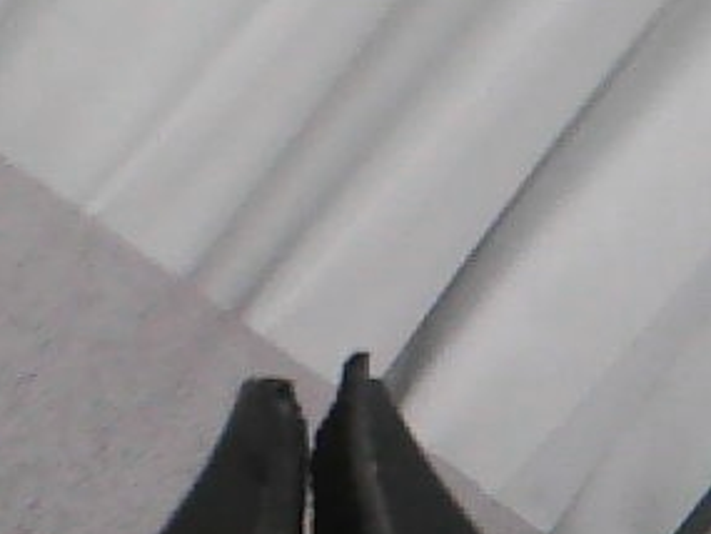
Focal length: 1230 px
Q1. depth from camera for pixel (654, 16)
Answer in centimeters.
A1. I'd say 67.4 cm.

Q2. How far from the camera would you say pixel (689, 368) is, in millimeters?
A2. Maybe 790 mm.

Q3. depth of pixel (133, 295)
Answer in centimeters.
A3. It's roughly 59.0 cm from the lens.

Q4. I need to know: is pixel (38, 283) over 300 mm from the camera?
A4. yes

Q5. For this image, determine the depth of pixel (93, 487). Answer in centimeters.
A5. The depth is 43.0 cm.

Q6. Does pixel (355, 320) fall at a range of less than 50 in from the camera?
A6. yes

